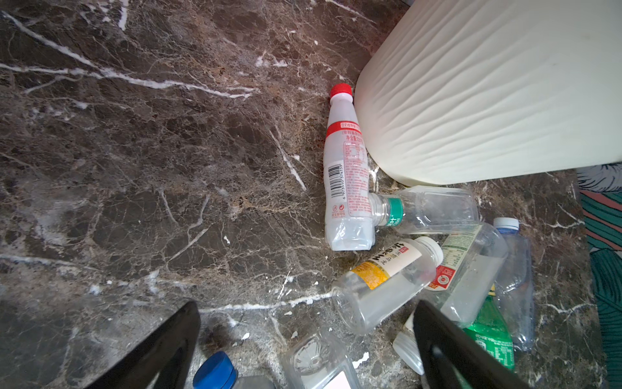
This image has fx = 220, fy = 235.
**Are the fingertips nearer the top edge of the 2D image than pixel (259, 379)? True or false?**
true

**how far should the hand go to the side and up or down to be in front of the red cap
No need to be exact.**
right: 50 mm, up: 68 mm

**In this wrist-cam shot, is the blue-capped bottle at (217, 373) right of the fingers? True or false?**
false

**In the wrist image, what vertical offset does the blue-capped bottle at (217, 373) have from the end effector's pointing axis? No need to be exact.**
down: 118 mm

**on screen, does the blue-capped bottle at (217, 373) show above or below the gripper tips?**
below

